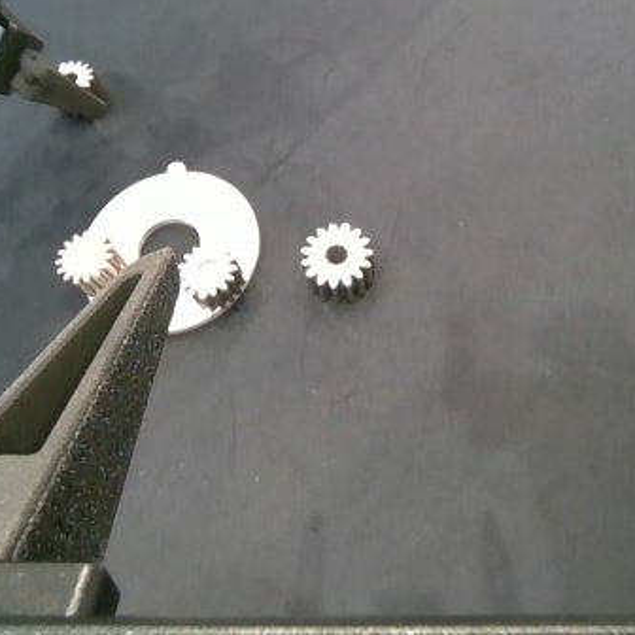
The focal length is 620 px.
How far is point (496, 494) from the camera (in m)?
0.389
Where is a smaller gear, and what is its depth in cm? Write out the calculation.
Pixel: (210, 273)
Edges: (188, 253), (235, 300)
Apparent size = sqrt((235 - 188)^2 + (300 - 253)^2) = 66 px
Actual size ≈ 5.0 cm
Distance = focal length * actual size / apparent size = 620 * 5.0 / 66 = 47.0 cm
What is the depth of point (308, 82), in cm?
54.4
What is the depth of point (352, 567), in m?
0.378
